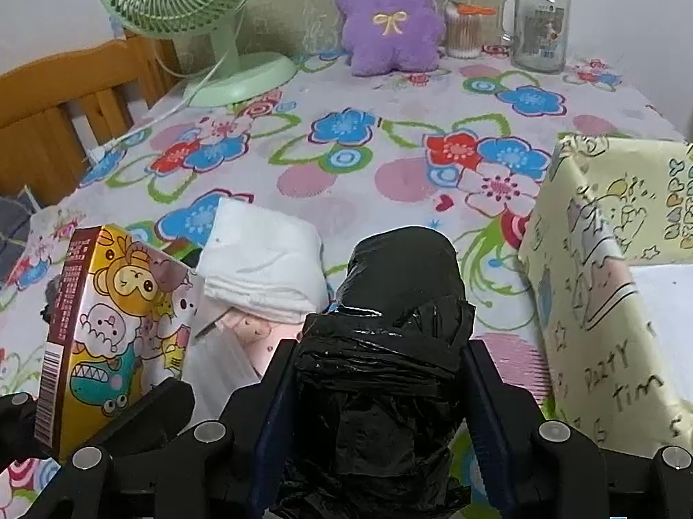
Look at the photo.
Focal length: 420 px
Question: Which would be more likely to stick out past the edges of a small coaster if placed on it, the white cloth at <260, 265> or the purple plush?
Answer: The purple plush

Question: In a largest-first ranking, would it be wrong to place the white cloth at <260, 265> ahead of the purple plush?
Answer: Yes

